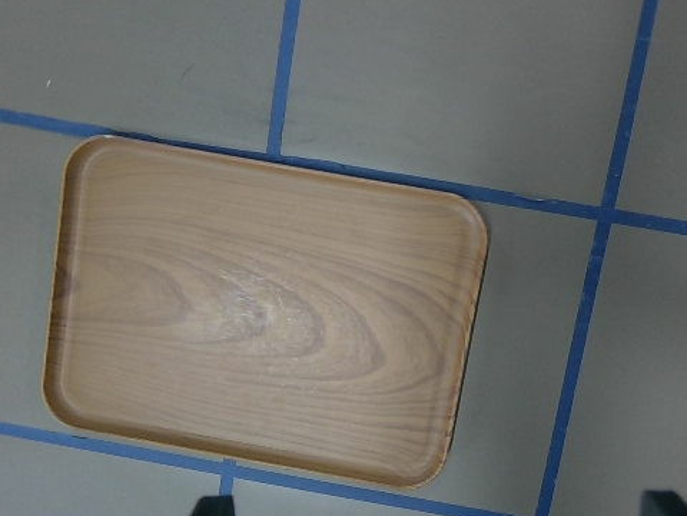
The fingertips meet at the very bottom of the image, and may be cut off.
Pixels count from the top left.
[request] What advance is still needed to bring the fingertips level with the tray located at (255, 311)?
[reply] 13.1 inches
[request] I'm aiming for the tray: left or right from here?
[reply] Left
